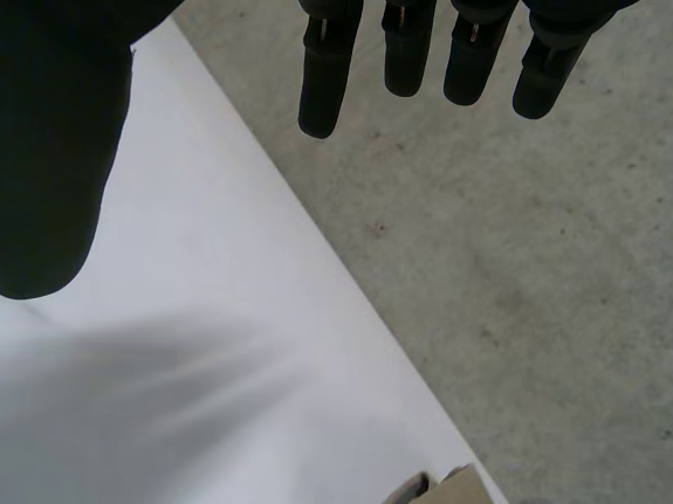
In the actual world, pixel (397,190) is how far from pixel (173,91)? Answer in a sentence.
My estimate is 0.322 metres.
depth from camera for pixel (402,338)
Tell me briefly.
About 0.661 metres.
Next, the distance between pixel (402,338) and pixel (499,478). Tell me briefly.
~0.223 metres
